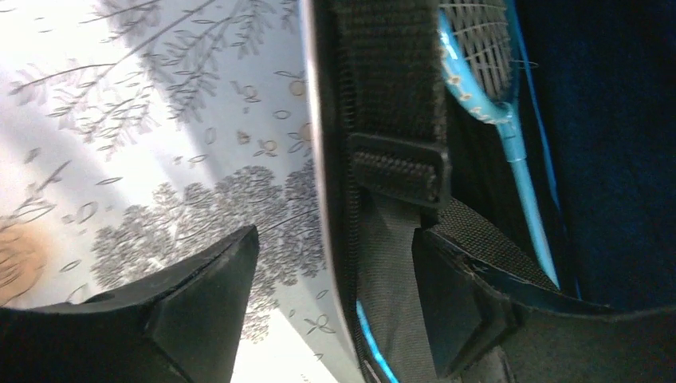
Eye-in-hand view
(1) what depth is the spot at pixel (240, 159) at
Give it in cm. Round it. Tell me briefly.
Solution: In camera coordinates, the spot at pixel (240, 159) has a depth of 17 cm.
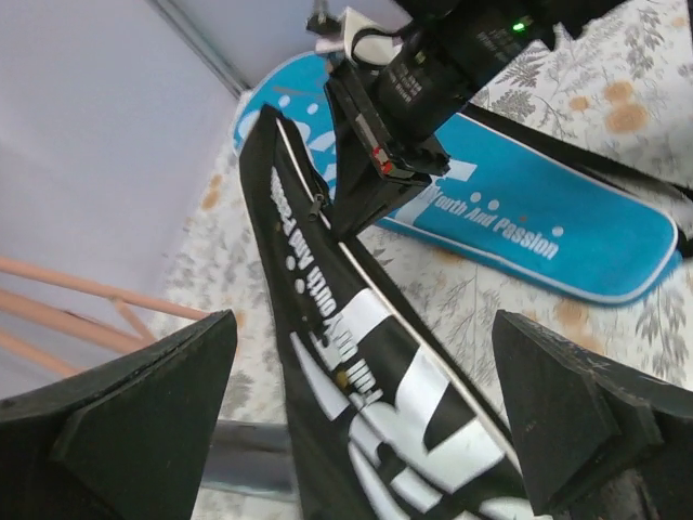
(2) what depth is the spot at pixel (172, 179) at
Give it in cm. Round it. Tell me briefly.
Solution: In camera coordinates, the spot at pixel (172, 179) has a depth of 79 cm.
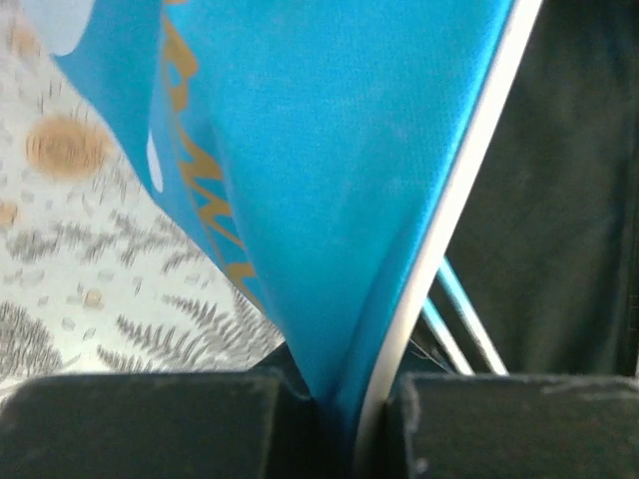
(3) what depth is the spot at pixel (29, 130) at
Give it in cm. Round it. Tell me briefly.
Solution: In camera coordinates, the spot at pixel (29, 130) has a depth of 27 cm.
